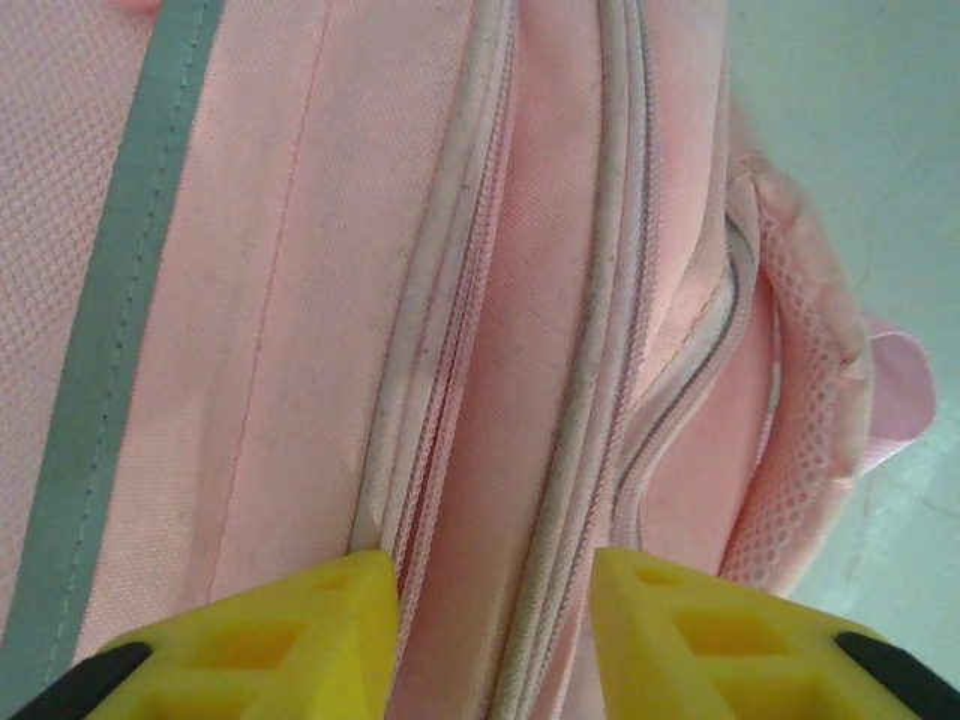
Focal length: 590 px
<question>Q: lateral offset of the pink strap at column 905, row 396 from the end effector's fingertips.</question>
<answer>12.0 centimeters right</answer>
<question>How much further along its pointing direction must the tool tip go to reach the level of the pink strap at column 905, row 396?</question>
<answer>7.8 centimeters</answer>
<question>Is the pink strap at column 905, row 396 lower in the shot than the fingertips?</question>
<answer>no</answer>
